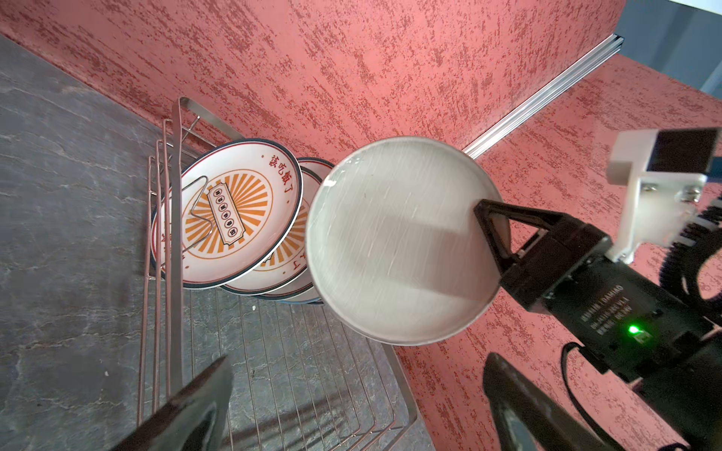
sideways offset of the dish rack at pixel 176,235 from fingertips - left: 14 centimeters
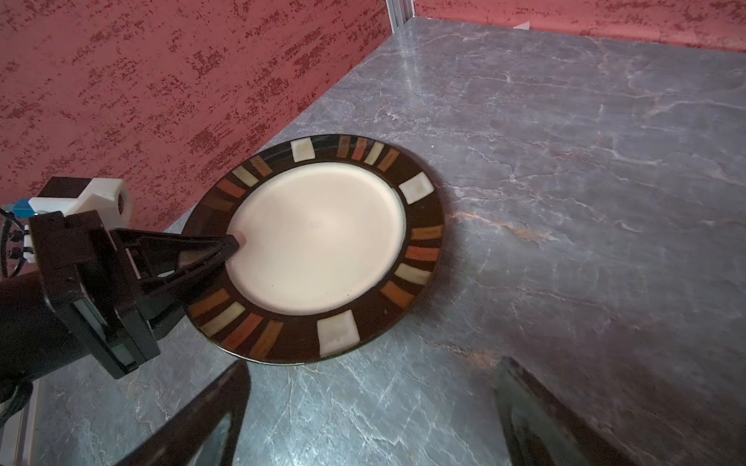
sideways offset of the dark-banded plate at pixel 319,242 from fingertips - left: 4 centimeters
